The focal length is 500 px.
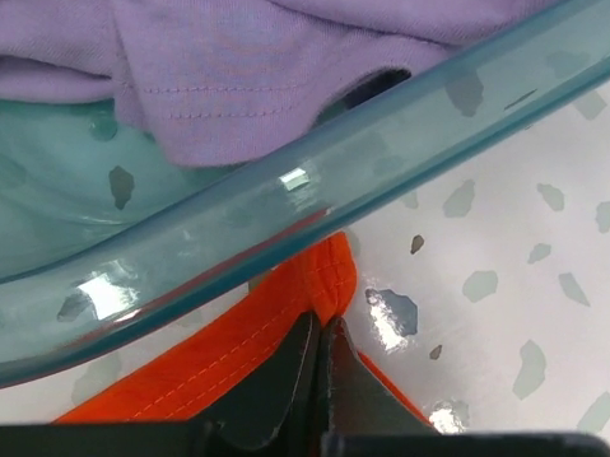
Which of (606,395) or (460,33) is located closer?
(460,33)

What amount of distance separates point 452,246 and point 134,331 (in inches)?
4.18

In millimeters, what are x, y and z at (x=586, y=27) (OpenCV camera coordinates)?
(42, -30, 72)

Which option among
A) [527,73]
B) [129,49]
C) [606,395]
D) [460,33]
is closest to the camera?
[527,73]

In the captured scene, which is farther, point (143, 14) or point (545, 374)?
point (545, 374)

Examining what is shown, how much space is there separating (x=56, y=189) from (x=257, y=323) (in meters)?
0.072

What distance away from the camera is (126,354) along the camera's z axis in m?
0.153

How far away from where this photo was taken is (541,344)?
0.494 feet

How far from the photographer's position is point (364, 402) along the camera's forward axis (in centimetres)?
8.3

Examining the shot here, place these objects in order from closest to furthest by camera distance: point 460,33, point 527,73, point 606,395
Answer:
point 527,73 < point 460,33 < point 606,395

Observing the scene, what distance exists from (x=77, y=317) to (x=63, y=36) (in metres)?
0.090

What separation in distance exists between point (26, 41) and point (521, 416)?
0.578 feet

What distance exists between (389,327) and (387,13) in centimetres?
8.9

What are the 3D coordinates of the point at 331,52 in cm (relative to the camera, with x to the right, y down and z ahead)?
(0.7, -4.3, 12.2)

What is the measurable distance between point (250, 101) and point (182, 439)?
106 mm

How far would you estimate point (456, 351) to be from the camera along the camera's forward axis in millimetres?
151

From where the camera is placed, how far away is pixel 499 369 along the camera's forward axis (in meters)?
0.151

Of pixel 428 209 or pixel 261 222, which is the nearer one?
pixel 261 222

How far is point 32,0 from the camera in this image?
0.131 metres

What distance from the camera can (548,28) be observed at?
2.84 inches

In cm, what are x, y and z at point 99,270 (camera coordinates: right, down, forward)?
(-2.9, 0.6, 7.3)

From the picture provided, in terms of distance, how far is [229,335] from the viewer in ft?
0.495

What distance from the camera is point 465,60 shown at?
0.073 m
